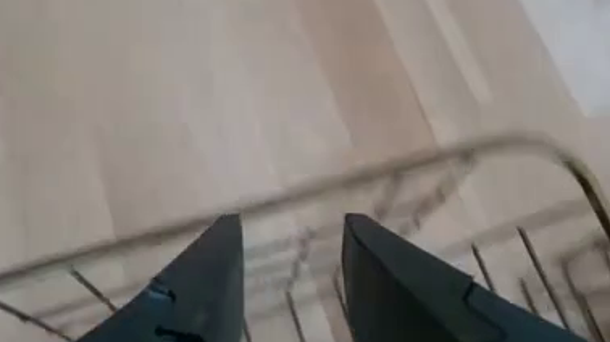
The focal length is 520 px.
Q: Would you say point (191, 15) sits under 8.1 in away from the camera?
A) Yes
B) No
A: B)
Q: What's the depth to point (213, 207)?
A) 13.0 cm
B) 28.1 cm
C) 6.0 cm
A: B)
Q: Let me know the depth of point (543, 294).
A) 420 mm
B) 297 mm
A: B)
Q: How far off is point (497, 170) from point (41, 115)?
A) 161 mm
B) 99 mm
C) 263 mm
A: C)
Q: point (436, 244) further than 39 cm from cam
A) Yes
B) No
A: B)
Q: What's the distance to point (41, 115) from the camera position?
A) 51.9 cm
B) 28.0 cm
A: B)
